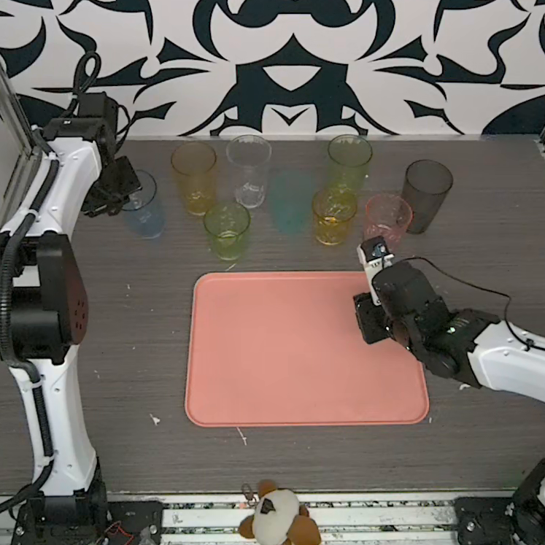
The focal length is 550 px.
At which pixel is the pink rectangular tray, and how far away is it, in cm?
(294, 354), 91.3 cm
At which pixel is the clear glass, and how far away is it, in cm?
(248, 156), 103.8 cm
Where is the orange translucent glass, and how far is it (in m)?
(195, 160), 1.016 m
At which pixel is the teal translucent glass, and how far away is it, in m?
(291, 203), 1.015 m
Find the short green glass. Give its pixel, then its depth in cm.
(227, 222), 106.4 cm
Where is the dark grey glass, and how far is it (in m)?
(427, 182), 0.993 m
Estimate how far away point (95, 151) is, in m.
0.710
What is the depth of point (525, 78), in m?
1.168
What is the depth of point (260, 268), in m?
1.023
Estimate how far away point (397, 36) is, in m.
1.097
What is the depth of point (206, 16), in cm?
106.2
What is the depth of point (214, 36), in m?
1.092
